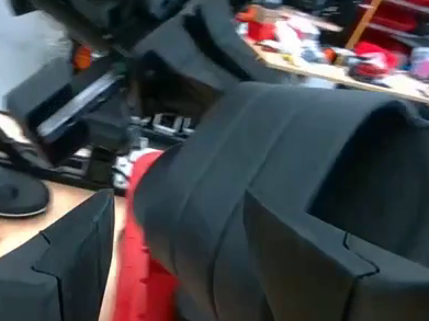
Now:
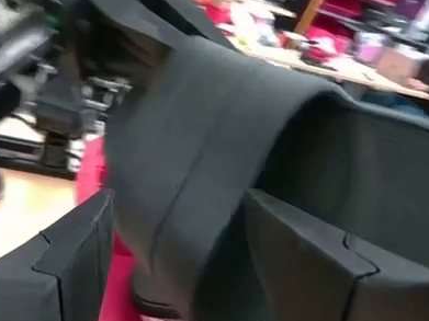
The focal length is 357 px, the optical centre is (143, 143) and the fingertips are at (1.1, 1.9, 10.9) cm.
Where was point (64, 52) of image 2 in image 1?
[127, 91]
